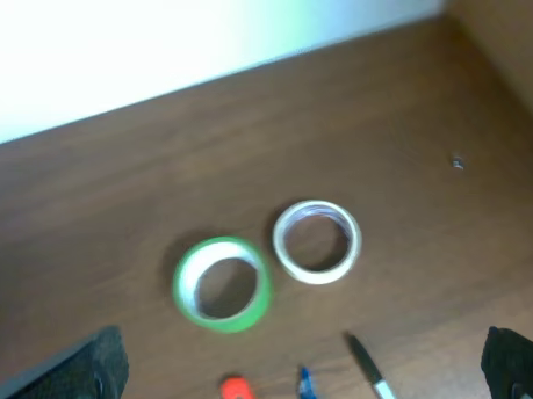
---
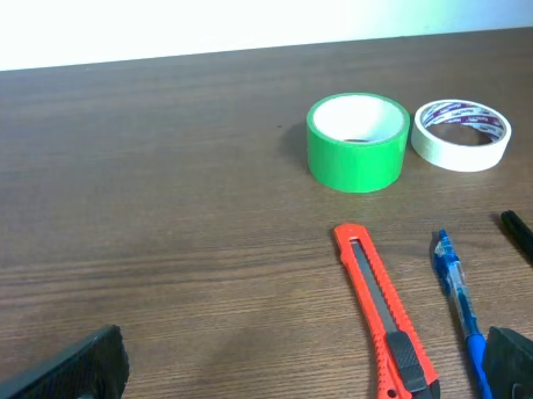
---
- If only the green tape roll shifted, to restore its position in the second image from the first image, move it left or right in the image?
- right
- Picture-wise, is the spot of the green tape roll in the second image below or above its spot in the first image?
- above
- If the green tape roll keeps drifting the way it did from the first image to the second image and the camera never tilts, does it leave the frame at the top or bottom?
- top
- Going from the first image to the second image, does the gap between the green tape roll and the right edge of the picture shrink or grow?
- shrink
